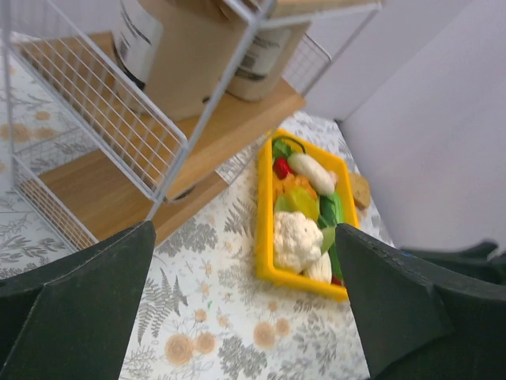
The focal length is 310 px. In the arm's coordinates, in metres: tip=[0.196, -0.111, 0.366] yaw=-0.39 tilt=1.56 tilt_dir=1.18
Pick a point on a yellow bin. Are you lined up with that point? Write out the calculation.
Yellow bin: at (266, 271)
Where the gripper would land if lowered vertically: (98, 356)
Offset right in the image ~ 0.216 m
Offset up in the image ~ 0.146 m
Image right, in the arm's axes = (cos(yaw), sin(yaw)) = (cos(-0.39), sin(-0.39)) = (0.925, -0.380)
Image up, in the arm's axes = (-sin(yaw), cos(yaw)) = (0.380, 0.925)
Move = offset right * image right + offset up * image up = 0.216 * (0.925, -0.380) + 0.146 * (0.380, 0.925) = (0.255, 0.053) m
Target = tip + move = (0.196, -0.111) + (0.255, 0.053) = (0.451, -0.058) m
Length of the move = sqrt(0.255**2 + 0.053**2) = 0.260 m
Lined up (within 0.02 m)? 0.260 >= 0.02, so no
